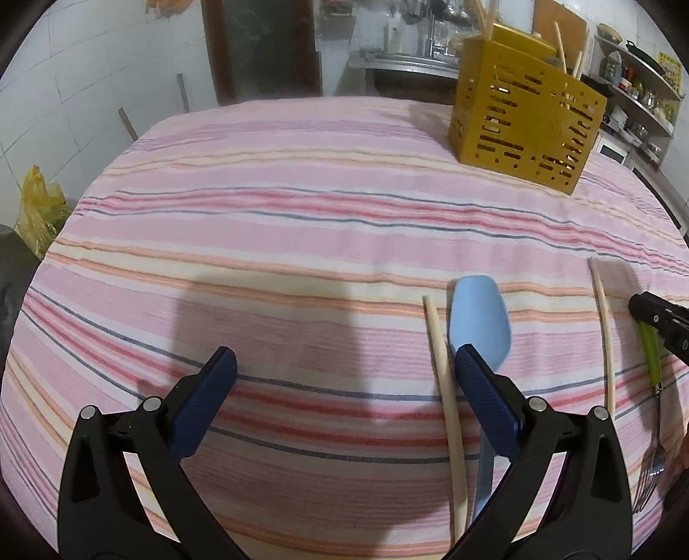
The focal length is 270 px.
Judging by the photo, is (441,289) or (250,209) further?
(250,209)

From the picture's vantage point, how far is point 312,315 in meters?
0.129

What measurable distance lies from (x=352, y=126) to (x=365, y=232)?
0.569 ft

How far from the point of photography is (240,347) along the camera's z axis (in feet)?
0.385

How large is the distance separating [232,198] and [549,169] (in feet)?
1.000

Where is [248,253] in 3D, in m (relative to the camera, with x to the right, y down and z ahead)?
(-0.058, -0.013, 0.152)

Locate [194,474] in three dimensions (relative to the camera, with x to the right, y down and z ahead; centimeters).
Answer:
(-6.6, 8.8, 7.8)

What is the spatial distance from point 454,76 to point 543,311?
0.936m

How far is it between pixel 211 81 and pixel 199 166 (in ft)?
5.098

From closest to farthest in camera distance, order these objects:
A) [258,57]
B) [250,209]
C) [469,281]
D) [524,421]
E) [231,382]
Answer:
[524,421] → [231,382] → [469,281] → [250,209] → [258,57]

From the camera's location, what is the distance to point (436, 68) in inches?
26.56

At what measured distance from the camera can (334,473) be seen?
8.4cm

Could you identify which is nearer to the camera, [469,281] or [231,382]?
[231,382]

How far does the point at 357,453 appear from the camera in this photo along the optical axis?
0.089 m

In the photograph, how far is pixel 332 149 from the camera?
228 mm

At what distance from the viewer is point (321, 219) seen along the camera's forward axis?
170mm

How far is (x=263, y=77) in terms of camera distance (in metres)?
1.172

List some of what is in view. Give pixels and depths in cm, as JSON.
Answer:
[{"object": "blue spatula", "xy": [480, 319], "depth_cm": 12.1}]
